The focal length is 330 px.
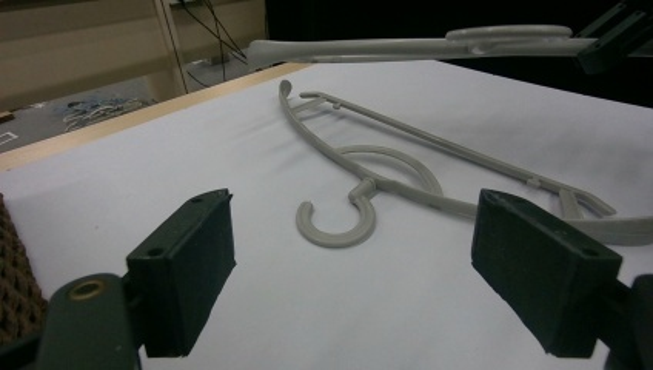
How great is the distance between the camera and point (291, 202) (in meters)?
0.294

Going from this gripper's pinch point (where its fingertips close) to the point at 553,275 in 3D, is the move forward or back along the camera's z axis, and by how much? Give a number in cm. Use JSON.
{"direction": "back", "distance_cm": 4.1}

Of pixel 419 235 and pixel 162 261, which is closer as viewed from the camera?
pixel 162 261

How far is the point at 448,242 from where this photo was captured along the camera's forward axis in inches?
9.99

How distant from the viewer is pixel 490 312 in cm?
20.8

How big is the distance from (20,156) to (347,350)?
45.4 centimetres

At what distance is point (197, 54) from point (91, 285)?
172.7 centimetres

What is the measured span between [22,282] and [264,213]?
6.36 inches

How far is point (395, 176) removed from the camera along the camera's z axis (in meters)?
0.318

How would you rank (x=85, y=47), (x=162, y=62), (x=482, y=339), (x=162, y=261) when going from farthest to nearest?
1. (x=162, y=62)
2. (x=85, y=47)
3. (x=482, y=339)
4. (x=162, y=261)

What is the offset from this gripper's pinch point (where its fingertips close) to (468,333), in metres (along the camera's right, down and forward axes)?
(0.075, 0.082, 0.084)

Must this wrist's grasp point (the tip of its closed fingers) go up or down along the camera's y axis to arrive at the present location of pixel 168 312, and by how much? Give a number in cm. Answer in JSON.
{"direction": "down", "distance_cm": 2.0}

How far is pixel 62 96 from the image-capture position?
4.308 ft

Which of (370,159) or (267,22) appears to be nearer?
(370,159)

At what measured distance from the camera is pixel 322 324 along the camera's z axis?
0.203 m

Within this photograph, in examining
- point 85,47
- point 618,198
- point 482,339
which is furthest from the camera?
point 85,47

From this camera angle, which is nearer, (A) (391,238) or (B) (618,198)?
(A) (391,238)

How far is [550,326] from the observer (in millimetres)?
72

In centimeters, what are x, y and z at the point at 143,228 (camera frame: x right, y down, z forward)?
(-14.7, 3.6, 27.0)

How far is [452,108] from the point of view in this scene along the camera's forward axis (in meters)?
0.430

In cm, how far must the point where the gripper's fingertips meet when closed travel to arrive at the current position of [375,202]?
18.3

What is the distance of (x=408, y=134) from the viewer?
379mm

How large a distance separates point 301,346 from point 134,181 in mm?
235

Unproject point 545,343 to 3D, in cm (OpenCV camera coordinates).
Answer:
(4.9, 3.5, 7.4)

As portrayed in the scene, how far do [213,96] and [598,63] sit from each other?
47.3cm

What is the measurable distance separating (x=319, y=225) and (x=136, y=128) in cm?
28.5

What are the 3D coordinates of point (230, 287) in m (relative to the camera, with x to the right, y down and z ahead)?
(-0.064, 0.070, 0.225)
